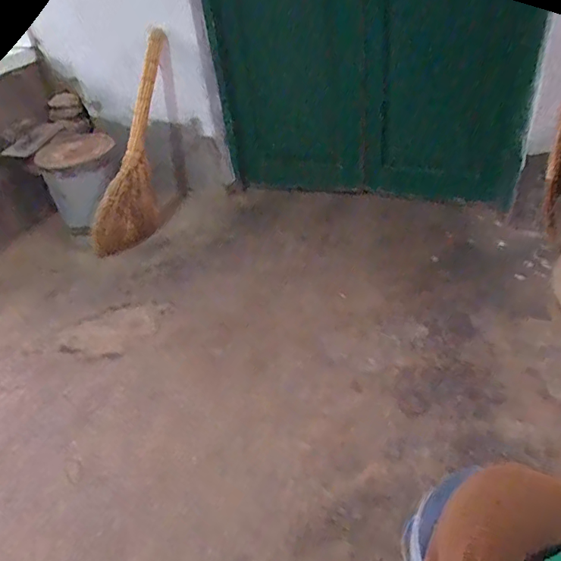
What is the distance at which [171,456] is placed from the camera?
93.4 centimetres

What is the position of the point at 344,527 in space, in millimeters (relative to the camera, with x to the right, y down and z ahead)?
(110, 422, 806)

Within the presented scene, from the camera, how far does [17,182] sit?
1.59 m

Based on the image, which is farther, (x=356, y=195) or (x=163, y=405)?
(x=356, y=195)

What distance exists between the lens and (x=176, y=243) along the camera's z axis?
1521mm

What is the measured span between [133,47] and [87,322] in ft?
2.92

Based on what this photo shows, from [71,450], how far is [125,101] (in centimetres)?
119.4

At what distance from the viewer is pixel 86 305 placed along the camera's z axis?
1.36 metres

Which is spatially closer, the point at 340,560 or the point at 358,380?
the point at 340,560

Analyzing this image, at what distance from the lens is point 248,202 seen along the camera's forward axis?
1.70 meters

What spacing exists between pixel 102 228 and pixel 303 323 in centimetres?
72.1

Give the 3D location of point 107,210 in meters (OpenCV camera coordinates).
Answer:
(-0.538, -0.218, 1.462)

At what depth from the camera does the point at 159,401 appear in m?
1.05

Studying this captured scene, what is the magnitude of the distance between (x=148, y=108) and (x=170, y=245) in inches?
18.93

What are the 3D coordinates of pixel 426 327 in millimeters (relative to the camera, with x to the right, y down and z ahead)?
(357, 116, 1152)

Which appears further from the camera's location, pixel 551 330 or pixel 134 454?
pixel 551 330

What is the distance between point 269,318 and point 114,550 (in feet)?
2.01

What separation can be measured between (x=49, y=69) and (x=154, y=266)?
0.86 meters

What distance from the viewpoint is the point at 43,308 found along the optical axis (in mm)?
1375

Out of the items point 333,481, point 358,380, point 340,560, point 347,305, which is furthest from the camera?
point 347,305

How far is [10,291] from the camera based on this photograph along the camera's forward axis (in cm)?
149.0

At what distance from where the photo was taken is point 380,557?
2.494 feet

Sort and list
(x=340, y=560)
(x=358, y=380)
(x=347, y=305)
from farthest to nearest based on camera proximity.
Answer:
(x=347, y=305) → (x=358, y=380) → (x=340, y=560)
